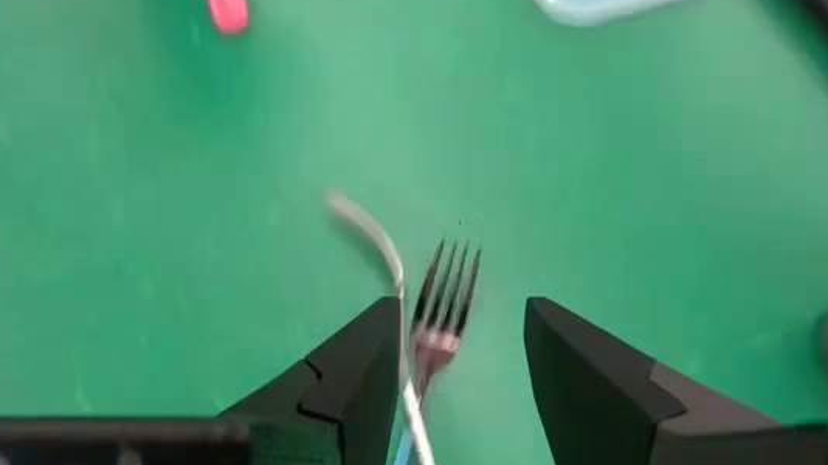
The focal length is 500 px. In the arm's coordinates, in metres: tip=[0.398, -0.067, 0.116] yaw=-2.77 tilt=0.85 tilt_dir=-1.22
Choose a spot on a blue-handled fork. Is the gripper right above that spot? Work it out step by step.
Blue-handled fork: pixel (439, 312)
Spot straight below the gripper: (436, 404)
Offset right in the image ≈ 0.001 m
Offset up in the image ≈ 0.039 m
Image right, in the arm's axes = (cos(yaw), sin(yaw)) = (cos(-2.77), sin(-2.77)) = (-0.932, -0.363)
Image up, in the arm's axes = (-sin(yaw), cos(yaw)) = (0.363, -0.932)
Move = offset right × image right + offset up × image up = 0.001 × (-0.932, -0.363) + 0.039 × (0.363, -0.932) = (0.013, -0.037) m
Goal = tip + move = (0.398, -0.067) + (0.013, -0.037) = (0.411, -0.104) m
Length of the move = √(0.013² + (-0.037)²) = 0.039 m
Lined up (within 0.02 m)? 0.039 ≥ 0.02, so no
